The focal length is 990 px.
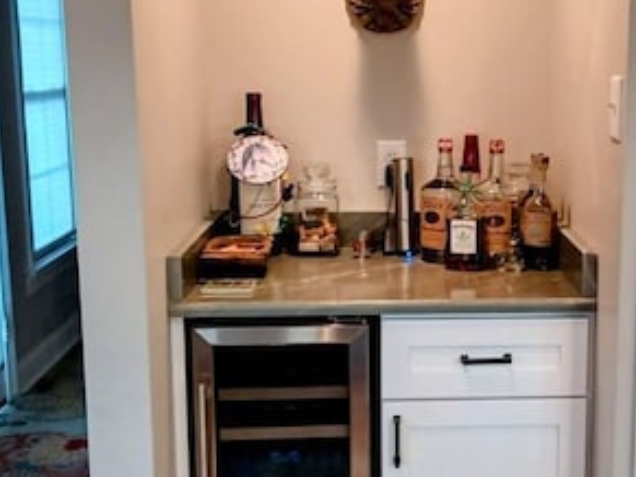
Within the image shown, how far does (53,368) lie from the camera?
4.58 meters

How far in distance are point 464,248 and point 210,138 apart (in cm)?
74

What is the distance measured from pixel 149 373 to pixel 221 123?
890mm

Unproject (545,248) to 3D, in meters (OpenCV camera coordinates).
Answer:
(0.55, 0.02, 2.35)

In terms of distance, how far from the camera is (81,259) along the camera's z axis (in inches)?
74.7

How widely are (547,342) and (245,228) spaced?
83 centimetres

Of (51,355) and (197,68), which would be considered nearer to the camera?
(197,68)

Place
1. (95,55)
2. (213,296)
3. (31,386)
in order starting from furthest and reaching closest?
(31,386)
(213,296)
(95,55)

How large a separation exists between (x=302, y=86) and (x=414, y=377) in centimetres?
89

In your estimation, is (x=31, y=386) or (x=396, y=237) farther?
(x=31, y=386)

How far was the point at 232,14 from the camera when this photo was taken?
8.57 feet

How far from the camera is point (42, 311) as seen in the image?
4564mm

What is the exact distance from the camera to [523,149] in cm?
262

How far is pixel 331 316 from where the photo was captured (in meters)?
2.12

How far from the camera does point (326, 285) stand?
88.5 inches

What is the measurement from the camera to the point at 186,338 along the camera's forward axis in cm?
216

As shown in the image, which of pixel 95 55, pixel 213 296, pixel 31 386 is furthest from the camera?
pixel 31 386

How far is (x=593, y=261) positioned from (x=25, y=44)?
10.1 feet

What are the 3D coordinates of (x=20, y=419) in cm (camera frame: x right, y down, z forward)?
(-112, 69, 399)

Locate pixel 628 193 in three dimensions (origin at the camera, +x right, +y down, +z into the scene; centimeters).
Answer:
(59, -9, 183)

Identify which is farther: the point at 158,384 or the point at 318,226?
the point at 318,226

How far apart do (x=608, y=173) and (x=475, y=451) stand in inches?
27.0

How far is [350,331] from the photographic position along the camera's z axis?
2.13 m
